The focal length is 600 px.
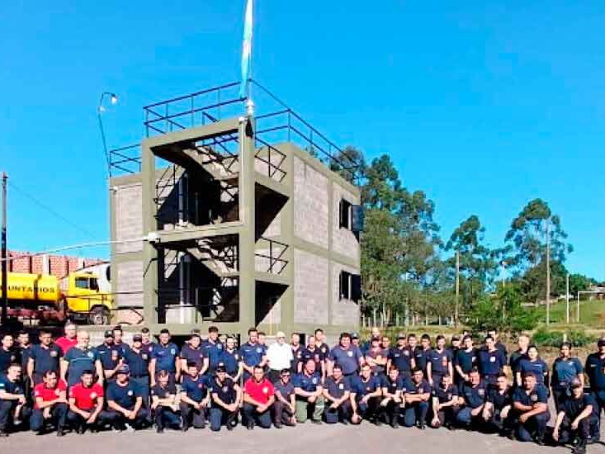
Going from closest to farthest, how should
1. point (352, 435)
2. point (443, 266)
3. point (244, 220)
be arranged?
point (352, 435)
point (244, 220)
point (443, 266)

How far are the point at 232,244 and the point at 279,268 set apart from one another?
5.55 ft

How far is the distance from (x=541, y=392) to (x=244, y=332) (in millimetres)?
7690

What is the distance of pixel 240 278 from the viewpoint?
15.6 metres

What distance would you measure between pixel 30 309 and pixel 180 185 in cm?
1493

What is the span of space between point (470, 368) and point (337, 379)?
99.3 inches

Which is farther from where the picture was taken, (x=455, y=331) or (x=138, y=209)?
(x=455, y=331)

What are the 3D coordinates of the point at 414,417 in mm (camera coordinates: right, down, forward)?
(2086, 3540, 11304)

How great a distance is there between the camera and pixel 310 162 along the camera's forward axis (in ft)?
64.8

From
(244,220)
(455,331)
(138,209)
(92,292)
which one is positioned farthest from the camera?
(455,331)

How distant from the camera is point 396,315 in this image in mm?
51801

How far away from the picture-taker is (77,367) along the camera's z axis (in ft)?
33.2

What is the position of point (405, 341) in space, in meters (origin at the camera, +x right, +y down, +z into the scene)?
(2.11, 2.34, 12.43)

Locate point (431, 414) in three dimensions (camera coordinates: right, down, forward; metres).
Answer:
(2.42, 3.54, 11.45)

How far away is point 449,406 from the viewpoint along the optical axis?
11.1 meters

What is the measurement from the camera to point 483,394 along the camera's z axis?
10991 millimetres

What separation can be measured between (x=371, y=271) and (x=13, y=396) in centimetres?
3657

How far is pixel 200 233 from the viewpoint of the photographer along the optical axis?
1621 cm

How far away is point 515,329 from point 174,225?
20.9 m

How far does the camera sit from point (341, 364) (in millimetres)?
12010

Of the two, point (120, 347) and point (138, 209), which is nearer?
point (120, 347)

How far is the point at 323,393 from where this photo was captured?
37.7 feet

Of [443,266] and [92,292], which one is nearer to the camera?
[92,292]
